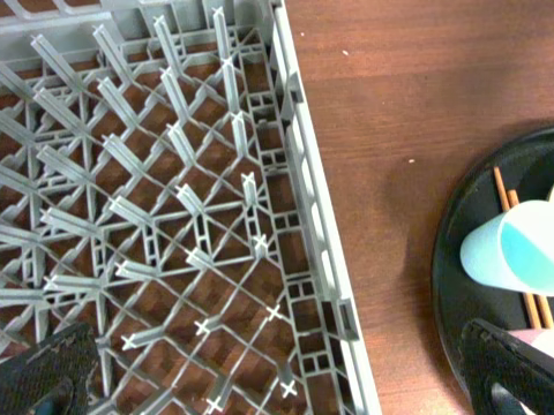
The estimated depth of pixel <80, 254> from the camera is 14.4 inches.
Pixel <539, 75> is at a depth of 17.3 inches.
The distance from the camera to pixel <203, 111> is 16.0 inches.
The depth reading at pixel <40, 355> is 3.0 inches.
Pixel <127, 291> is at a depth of 14.1 inches.
